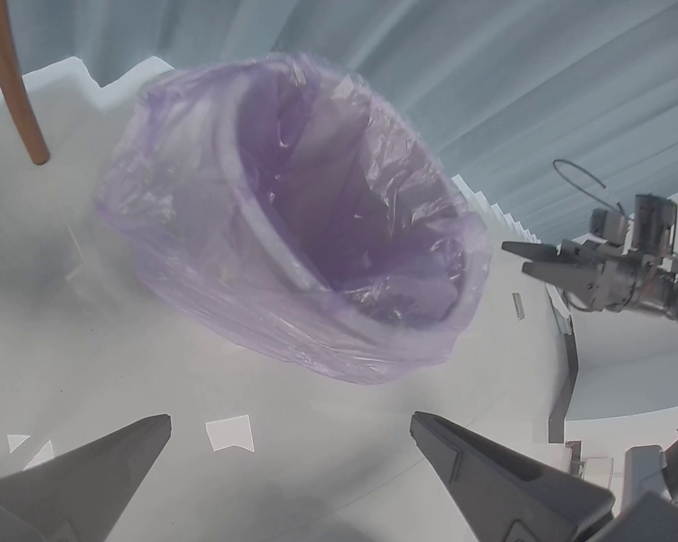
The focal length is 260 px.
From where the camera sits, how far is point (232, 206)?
0.099m

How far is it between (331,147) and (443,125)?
0.554 metres

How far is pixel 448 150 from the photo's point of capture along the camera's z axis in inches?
32.07

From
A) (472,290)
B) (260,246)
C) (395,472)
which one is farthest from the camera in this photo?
(395,472)

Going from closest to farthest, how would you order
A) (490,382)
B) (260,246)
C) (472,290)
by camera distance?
(260,246) < (472,290) < (490,382)

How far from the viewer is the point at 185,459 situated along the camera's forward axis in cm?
21.5

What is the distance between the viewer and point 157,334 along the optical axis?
0.246 m

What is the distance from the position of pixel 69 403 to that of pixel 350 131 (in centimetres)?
40.4

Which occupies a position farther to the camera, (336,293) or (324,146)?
(324,146)

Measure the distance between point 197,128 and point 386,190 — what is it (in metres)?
0.176

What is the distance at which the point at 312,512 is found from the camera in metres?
0.278

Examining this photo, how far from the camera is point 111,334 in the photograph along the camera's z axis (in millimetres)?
212

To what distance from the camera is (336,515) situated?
0.297 meters

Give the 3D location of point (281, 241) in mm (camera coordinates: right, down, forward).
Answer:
(-23, -12, 102)

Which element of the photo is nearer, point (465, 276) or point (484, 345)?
point (465, 276)

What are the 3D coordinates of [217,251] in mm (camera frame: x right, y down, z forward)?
(-56, -10, 111)

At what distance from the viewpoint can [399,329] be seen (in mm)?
139

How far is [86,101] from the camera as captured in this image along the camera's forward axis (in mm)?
250

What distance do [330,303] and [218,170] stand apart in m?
0.077

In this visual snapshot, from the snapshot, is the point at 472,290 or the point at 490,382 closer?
the point at 472,290

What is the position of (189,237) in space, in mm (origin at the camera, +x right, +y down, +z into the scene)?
(-74, -18, 116)

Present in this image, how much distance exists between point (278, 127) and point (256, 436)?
0.344 meters

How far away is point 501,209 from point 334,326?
4.573ft
